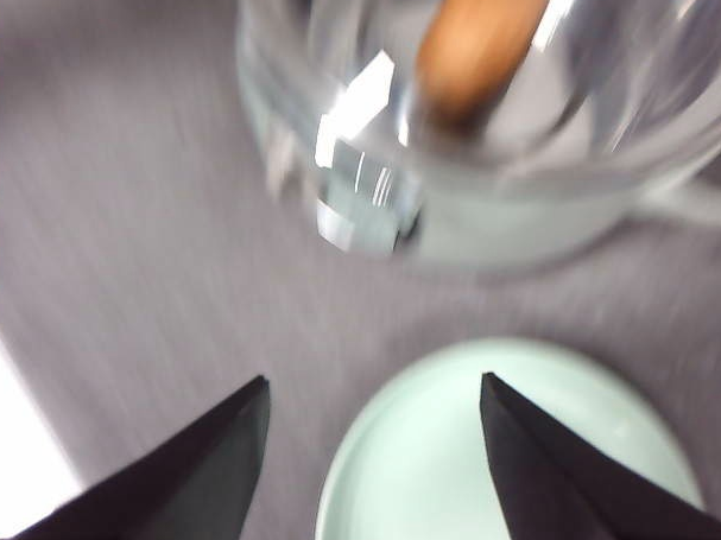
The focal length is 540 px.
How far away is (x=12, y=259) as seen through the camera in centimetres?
32.4

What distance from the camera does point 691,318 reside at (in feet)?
1.053

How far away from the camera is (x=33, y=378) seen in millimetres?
308

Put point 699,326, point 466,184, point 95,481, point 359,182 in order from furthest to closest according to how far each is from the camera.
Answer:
point 699,326
point 95,481
point 359,182
point 466,184

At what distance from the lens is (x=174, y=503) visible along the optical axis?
7.7 cm

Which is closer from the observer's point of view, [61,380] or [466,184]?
[466,184]

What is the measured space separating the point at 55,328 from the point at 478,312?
245 millimetres

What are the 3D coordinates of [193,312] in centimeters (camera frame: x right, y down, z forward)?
(-9.8, 2.5, 31.8)

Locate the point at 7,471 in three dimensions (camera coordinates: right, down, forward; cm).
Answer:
(-19.1, 10.9, 29.7)

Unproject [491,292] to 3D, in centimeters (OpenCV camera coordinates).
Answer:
(7.9, 1.4, 32.3)

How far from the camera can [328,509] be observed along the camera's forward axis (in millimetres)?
294

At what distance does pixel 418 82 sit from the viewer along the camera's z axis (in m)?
0.282

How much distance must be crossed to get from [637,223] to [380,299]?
6.62 inches

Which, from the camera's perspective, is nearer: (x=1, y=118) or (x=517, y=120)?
(x=517, y=120)

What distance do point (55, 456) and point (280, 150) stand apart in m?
0.214

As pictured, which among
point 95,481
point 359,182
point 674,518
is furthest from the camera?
point 95,481

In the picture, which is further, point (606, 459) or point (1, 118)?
point (1, 118)

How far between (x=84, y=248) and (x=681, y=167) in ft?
1.030

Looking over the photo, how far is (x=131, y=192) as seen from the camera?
1.097 feet

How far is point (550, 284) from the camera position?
32.4 centimetres

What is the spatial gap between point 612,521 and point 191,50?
36.5 cm

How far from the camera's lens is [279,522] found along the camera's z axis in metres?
0.294

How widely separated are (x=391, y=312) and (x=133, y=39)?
0.246 m
